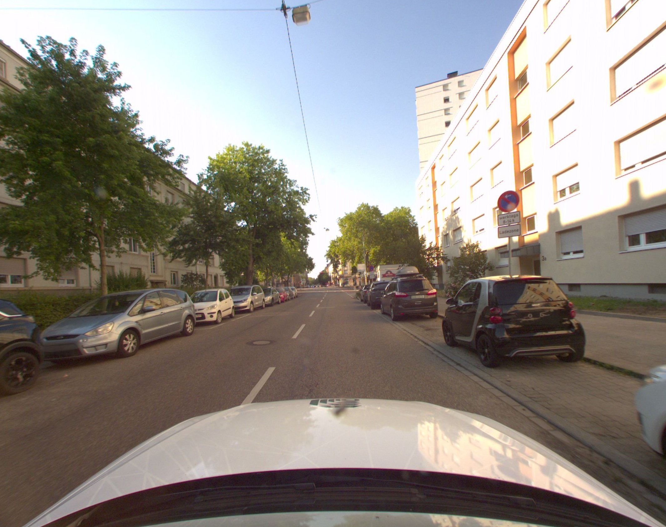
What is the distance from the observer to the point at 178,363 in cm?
593

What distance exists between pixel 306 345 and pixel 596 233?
1304cm

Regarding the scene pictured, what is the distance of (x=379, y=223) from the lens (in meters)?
62.5

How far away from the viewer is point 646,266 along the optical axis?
1053cm

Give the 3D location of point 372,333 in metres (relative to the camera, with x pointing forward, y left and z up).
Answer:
(9.23, -1.20, -2.12)

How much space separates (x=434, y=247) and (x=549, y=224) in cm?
1646

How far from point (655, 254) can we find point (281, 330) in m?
12.7

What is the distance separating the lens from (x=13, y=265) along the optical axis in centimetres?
1740

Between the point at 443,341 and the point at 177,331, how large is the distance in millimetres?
7736

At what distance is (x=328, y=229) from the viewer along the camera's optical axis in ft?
135

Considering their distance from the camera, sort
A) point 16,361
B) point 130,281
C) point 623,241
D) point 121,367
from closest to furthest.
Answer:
point 16,361 < point 121,367 < point 623,241 < point 130,281

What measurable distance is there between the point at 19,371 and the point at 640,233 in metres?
17.4

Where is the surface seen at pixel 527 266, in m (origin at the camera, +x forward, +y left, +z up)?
(18.40, -11.70, -0.22)

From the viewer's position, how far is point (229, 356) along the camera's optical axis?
21.3 feet

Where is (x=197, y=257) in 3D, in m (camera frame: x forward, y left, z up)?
(22.10, 9.89, 0.39)

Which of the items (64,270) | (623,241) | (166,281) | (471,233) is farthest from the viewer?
(166,281)

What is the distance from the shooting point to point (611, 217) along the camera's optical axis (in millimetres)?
12002

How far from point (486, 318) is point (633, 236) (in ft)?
36.4

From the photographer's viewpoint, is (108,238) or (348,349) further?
(108,238)

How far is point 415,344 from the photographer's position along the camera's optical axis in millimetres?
7300

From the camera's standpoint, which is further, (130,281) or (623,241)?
(130,281)

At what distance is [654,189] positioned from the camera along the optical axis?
10311 mm
